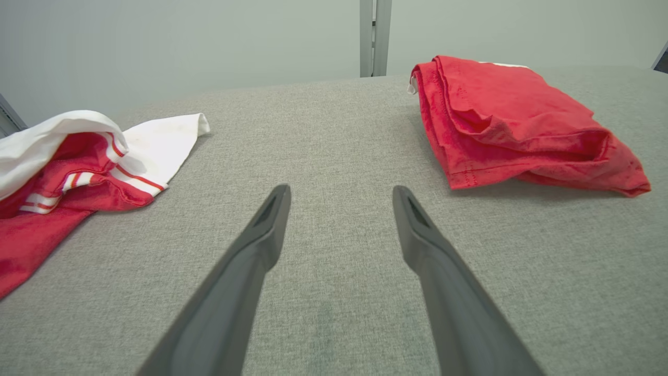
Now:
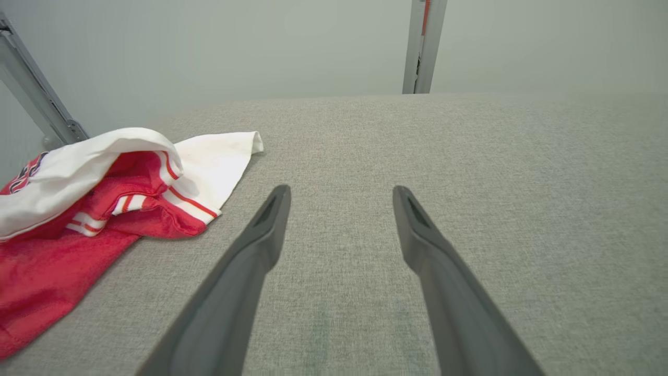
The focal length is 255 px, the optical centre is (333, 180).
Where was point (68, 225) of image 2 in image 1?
[22, 208]
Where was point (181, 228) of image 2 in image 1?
[129, 200]
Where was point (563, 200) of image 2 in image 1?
hidden
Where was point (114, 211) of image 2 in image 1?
[63, 187]
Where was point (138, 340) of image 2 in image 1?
[89, 295]
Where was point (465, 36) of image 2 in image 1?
[412, 24]
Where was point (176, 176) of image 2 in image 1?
[122, 154]
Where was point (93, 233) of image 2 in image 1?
[46, 210]
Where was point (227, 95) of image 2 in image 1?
[187, 92]
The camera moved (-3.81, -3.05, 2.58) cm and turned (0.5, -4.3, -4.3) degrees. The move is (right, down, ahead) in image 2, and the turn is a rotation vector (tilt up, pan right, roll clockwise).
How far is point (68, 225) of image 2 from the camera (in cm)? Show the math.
Match in image 1: (22, 208)
Lens distortion: too large to triangulate
Depth ≈ 18.5 cm
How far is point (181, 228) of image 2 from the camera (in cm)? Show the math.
Match in image 1: (129, 200)
Lens distortion: small
With the camera's turn undone = (129, 200) rotated by (-0.5, 4.3, 4.3) degrees = (158, 187)
Shift in y = 187 - 228 = -41 px
Pixels from centre = 187 - 180 = 7 px
Depth = (focal length * move down - pixels from centre * move ahead) / shift = (255 * (-3.05) - 7 * 2.58) / (-41) = (-777.75 - 18.06) / (-41) = -795.81 / (-41) = 19.4 cm
